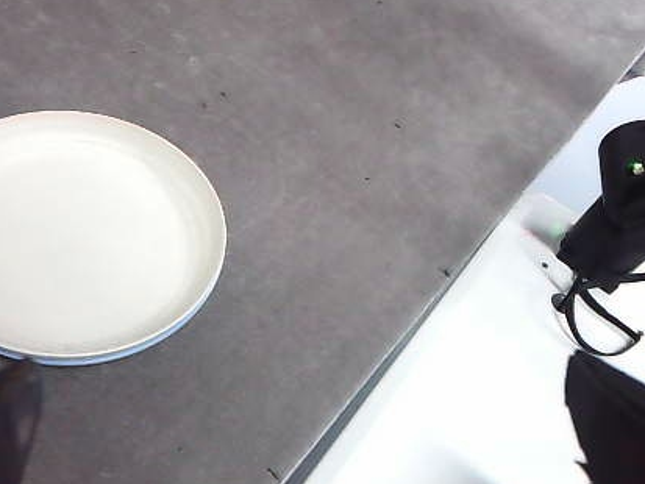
<question>What's the depth to the point at (122,21)? No need to be exact.</question>
<answer>About 637mm from the camera.</answer>
<question>I'd like to know the distance between the point at (628,239) and the point at (467,270). No need to be exact.</question>
<answer>123mm</answer>
<question>does the point at (480,328) exceed 1000mm in distance from the camera
Return a boolean.</question>
<answer>false</answer>
<question>Now determine: the point at (409,427) or the point at (149,33), which is farther from the camera?</question>
<answer>It would be the point at (149,33).</answer>
